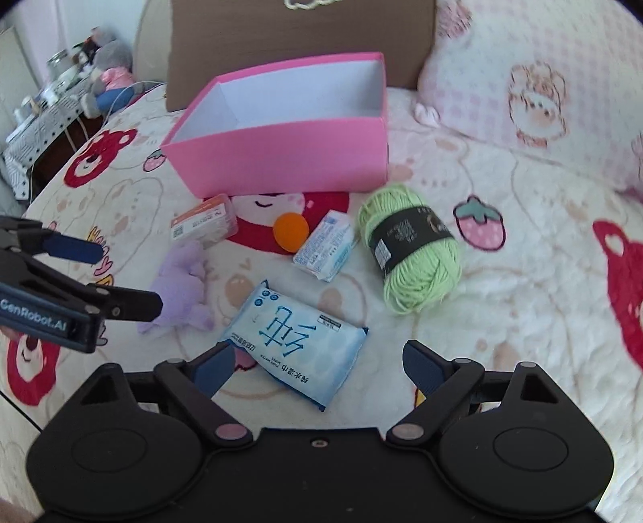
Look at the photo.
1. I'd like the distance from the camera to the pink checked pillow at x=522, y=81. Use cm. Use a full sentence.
In this image, the depth of the pink checked pillow at x=522, y=81 is roughly 28.9 cm.
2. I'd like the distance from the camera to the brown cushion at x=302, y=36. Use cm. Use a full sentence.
In this image, the depth of the brown cushion at x=302, y=36 is roughly 41.6 cm.
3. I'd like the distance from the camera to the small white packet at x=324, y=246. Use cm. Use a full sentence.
In this image, the depth of the small white packet at x=324, y=246 is roughly 30.9 cm.
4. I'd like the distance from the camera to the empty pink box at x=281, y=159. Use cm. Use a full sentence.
In this image, the depth of the empty pink box at x=281, y=159 is roughly 33.1 cm.
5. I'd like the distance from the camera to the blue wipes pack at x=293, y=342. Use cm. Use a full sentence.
In this image, the depth of the blue wipes pack at x=293, y=342 is roughly 26.4 cm.
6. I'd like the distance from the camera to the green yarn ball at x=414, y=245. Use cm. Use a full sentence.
In this image, the depth of the green yarn ball at x=414, y=245 is roughly 23.7 cm.
